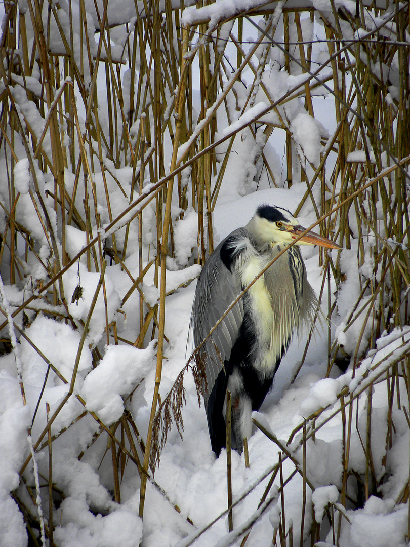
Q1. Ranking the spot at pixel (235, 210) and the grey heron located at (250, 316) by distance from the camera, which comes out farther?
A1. The spot at pixel (235, 210).

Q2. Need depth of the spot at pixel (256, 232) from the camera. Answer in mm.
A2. 1202 mm.

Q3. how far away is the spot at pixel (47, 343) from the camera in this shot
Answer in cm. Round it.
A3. 103 cm.

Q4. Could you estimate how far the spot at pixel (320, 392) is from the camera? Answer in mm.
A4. 695 mm.

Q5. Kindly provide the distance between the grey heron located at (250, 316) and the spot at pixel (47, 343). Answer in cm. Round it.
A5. 45 cm.

